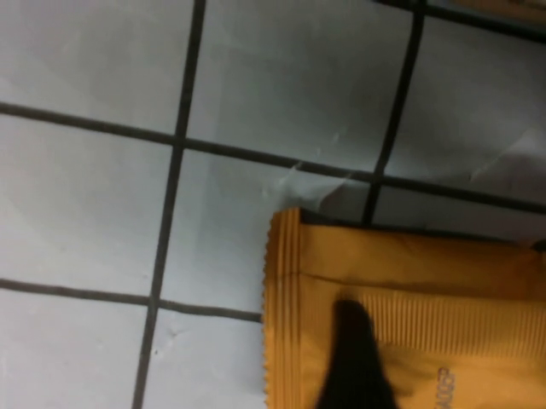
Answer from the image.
Q1. What is the distance between the camera and the surface at (334, 176)? A rough figure will do. Don't use digits.
A1. thirteen centimetres

Q2. Is it the case that the surface at (317, 290) is closer to the camera than the surface at (380, 385)?
A2. no

Q3. How far does the camera sit from the surface at (473, 212)? A rough figure will do. Don't use digits.
A3. fourteen centimetres

Q4. How far from the camera would you say the surface at (212, 180) is? A rough figure will do. Don't use digits.
A4. thirteen centimetres

